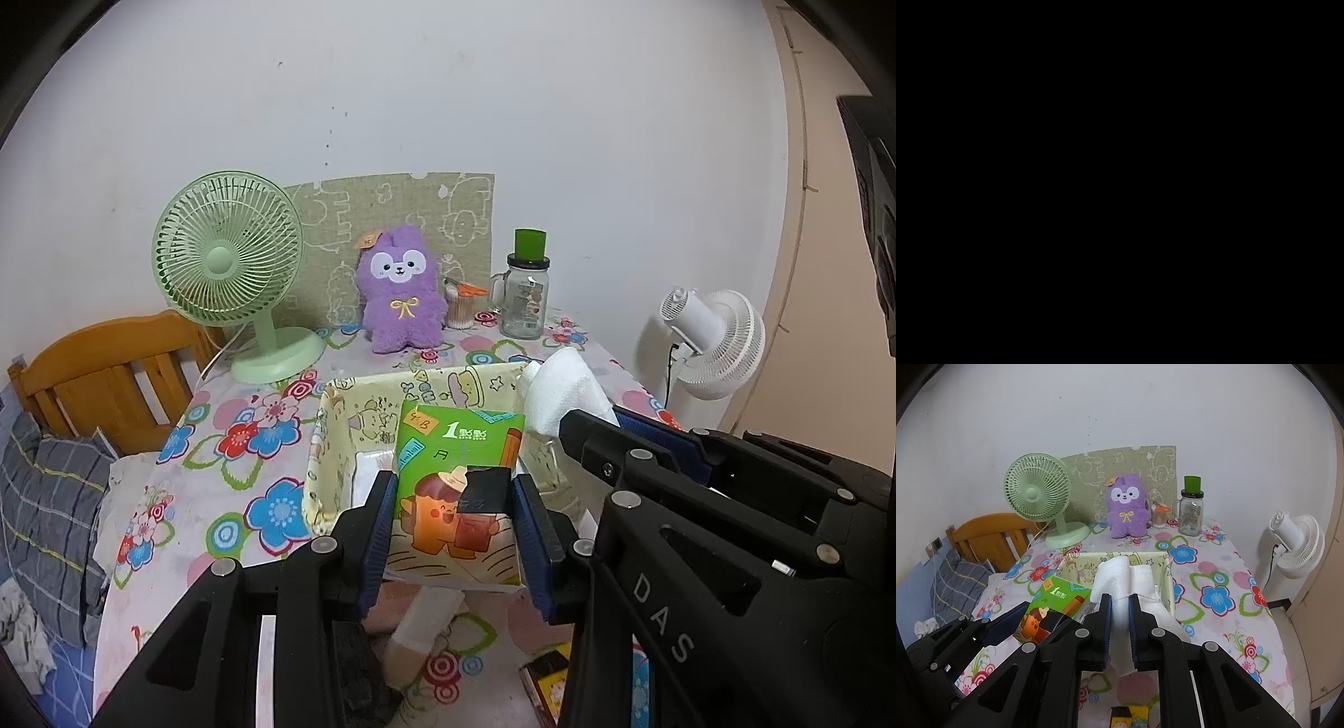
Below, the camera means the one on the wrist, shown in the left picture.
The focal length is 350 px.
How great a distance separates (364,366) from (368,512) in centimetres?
44.7

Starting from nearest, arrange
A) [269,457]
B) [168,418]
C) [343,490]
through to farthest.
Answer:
[343,490], [269,457], [168,418]

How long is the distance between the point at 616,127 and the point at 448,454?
780mm

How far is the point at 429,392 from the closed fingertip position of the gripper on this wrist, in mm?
196

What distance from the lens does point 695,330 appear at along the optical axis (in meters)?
0.621

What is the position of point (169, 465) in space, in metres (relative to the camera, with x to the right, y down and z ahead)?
(-0.365, 0.096, 0.327)

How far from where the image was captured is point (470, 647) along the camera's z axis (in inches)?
7.83

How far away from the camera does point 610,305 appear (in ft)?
2.470

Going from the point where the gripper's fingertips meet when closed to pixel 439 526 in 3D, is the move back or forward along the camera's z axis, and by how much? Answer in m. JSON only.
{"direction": "back", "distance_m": 0.027}

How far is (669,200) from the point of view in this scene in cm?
61.7

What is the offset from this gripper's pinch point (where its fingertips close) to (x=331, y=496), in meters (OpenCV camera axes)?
(-0.086, 0.041, 0.101)

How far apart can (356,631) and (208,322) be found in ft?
1.395

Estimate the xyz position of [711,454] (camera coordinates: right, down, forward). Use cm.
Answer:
(9.0, 2.2, 9.4)

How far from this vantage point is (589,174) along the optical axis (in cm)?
56.6

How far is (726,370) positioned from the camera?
1.902 ft

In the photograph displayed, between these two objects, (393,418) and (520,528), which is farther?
(393,418)

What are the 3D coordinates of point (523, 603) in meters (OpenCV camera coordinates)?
(0.056, 0.165, 0.228)

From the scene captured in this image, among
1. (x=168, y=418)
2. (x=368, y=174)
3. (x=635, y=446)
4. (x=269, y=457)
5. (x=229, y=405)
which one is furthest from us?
(x=168, y=418)

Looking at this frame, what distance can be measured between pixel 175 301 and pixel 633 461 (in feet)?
1.708

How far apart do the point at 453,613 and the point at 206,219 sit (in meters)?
0.481

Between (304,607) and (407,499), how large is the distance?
0.194 feet

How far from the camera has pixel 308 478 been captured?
20.9cm

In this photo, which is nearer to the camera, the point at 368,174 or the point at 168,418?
the point at 368,174

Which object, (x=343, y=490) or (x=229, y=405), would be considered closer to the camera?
(x=343, y=490)

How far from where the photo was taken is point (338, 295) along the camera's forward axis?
0.618 metres

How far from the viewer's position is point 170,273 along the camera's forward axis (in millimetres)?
318

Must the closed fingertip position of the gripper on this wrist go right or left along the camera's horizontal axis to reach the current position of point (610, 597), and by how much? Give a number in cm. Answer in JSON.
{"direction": "right", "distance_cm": 3.1}
